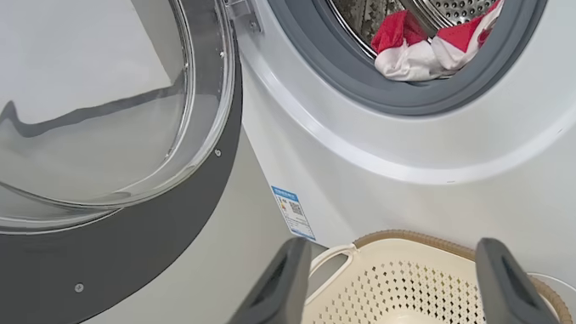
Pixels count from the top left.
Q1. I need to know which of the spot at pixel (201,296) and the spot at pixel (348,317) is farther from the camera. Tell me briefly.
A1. The spot at pixel (201,296) is the farther one.

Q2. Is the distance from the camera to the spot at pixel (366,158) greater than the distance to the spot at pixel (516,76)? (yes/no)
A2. Yes

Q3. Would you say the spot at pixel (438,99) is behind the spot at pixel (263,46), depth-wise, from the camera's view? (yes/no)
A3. No

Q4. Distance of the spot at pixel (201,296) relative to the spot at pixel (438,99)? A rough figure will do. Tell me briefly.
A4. Estimated: 0.57 metres.

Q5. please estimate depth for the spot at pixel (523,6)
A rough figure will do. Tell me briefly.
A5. It's about 0.31 metres away.

